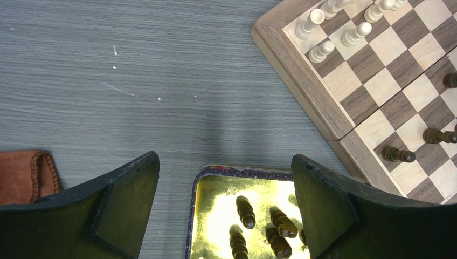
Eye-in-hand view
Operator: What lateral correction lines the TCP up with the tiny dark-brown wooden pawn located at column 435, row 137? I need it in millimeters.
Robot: Close to 206 millimeters to the right.
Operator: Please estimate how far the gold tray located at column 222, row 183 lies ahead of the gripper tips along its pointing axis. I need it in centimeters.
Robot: 3.0 centimeters or so.
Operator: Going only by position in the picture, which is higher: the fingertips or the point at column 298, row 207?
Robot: The fingertips are higher in the picture.
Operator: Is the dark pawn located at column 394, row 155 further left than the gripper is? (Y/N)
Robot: N
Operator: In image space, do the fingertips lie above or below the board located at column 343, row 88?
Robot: In the frame, the fingertips are below the board located at column 343, row 88.
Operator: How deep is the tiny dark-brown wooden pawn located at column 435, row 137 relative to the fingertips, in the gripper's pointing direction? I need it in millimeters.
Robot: Around 58 millimeters to go.
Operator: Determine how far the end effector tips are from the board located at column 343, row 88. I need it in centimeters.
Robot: Looks like 15.3 centimeters.
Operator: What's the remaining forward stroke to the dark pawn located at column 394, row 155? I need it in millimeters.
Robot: Estimated 41 millimeters.
